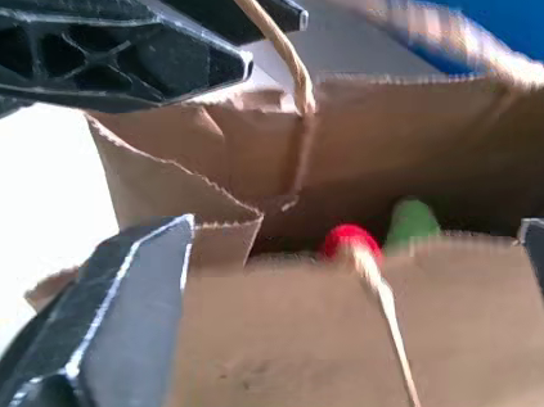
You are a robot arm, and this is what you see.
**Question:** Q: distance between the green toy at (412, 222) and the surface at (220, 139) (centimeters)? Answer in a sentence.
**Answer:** Measured in 3D, the distance from the green toy at (412, 222) to the surface at (220, 139) is 9.3 cm.

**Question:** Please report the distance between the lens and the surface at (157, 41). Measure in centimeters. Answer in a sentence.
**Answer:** In this image, the depth of the surface at (157, 41) is roughly 10.1 cm.

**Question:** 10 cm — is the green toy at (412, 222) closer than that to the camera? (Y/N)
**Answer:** N

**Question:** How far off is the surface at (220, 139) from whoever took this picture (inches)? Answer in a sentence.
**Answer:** The distance between the lens and the surface at (220, 139) is 7.0 in.

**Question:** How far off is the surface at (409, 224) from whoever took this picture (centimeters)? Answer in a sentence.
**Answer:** The surface at (409, 224) lies at roughly 21.6 cm from the camera.

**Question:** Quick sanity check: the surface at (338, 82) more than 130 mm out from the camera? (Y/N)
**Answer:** Y

